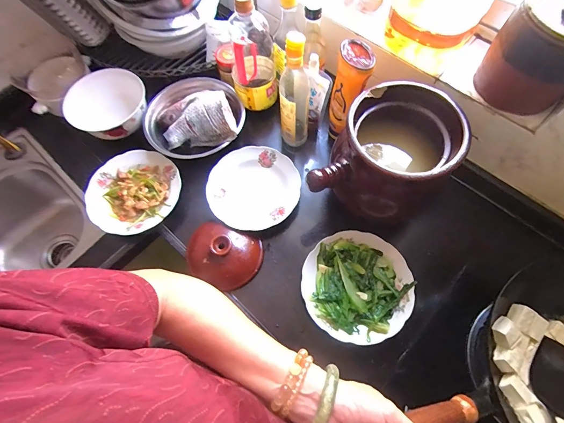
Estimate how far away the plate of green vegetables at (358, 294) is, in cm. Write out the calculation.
Edge pixels: (301, 283), (416, 283)
Real span ≈ 21.5 cm
Apparent span = 416 − 301 = 115 px
Focal length ≈ 300 px
Distance from the camera = focal length × real span ÷ apparent span = 300 × 21.5 ÷ 115 = 56.1 cm
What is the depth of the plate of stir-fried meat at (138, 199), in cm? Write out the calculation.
Edge pixels: (85, 192), (180, 192)
Real span ≈ 20.5 cm
Apparent span = 180 − 85 = 95 px
Distance from the camera = focal length × real span ÷ apparent span = 300 × 20.5 ÷ 95 = 64.7 cm
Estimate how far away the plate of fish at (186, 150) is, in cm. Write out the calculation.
Edge pixels: (143, 119), (245, 119)
Real span ≈ 23.2 cm
Apparent span = 245 − 143 = 102 px
Distance from the camera = focal length × real span ÷ apparent span = 300 × 23.2 ÷ 102 = 68.2 cm
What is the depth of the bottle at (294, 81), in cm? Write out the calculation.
Edge pixels: (294, 30), (294, 147)
Real span ≈ 23.7 cm
Apparent span = 147 − 30 = 117 px
Distance from the camera = focal length × real span ÷ apparent span = 300 × 23.7 ÷ 117 = 60.8 cm
